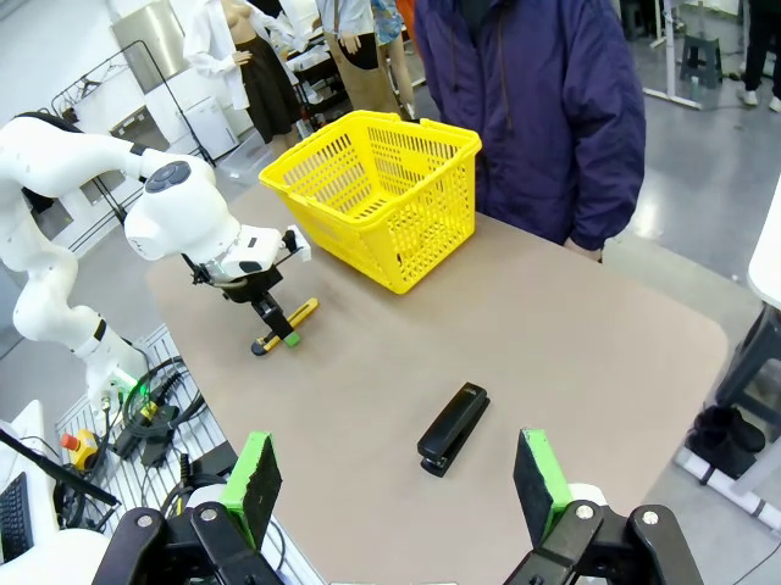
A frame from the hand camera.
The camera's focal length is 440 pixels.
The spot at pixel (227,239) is 230 mm above the work surface.
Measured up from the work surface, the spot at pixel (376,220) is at 185 mm.
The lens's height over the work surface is 507 mm.
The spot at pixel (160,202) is 330 mm above the work surface.
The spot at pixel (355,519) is 0 mm above the work surface.
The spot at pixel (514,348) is 0 mm above the work surface.
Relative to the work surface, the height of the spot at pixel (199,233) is 266 mm.
